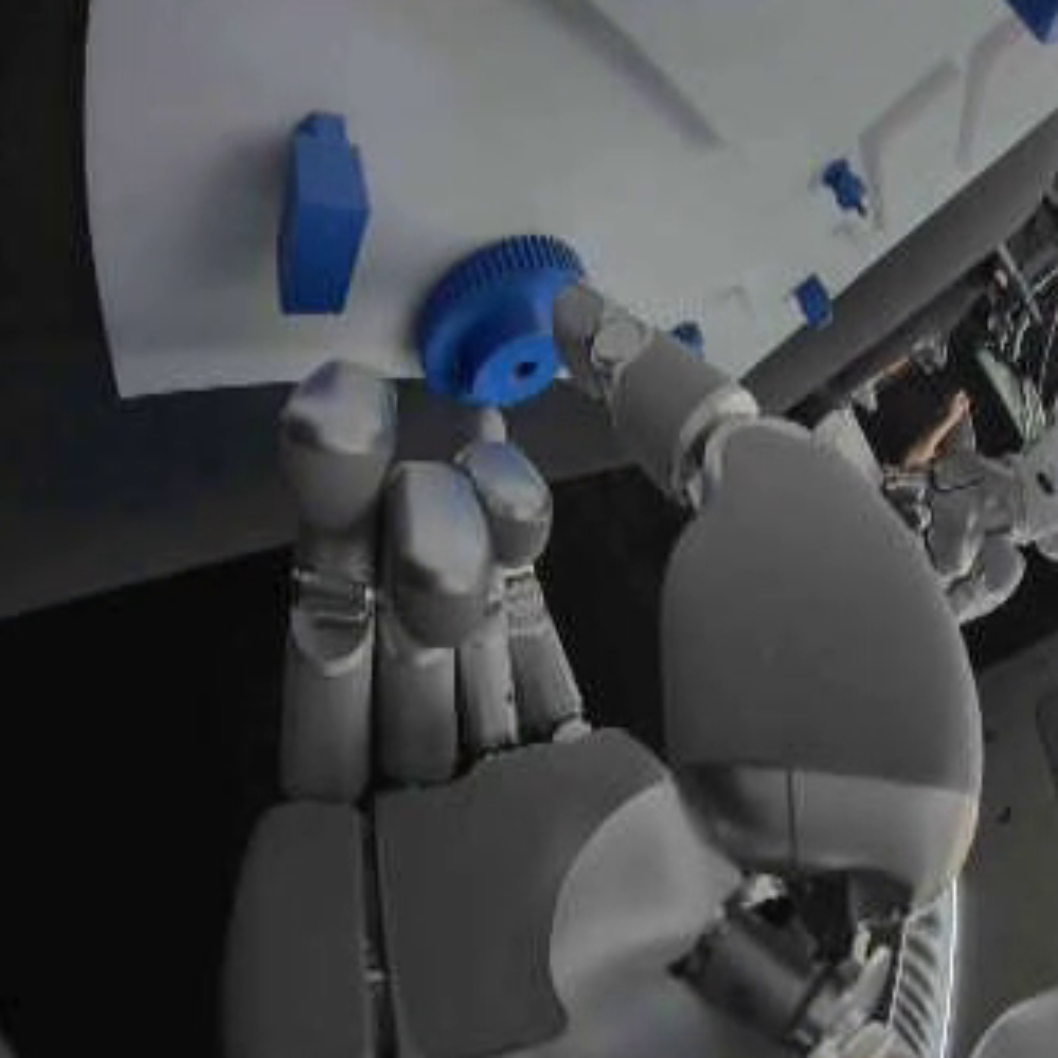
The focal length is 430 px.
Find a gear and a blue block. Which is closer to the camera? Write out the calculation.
Gear: pixel (500, 319), depth ≈ 11.9 cm
Blue block: pixel (322, 211), depth ≈ 5.4 cm
Compare the depths: 5.4 < 11.9
Closer to the camera: blue block
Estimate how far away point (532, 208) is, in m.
0.111
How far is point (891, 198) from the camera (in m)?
0.181
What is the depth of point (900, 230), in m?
0.238
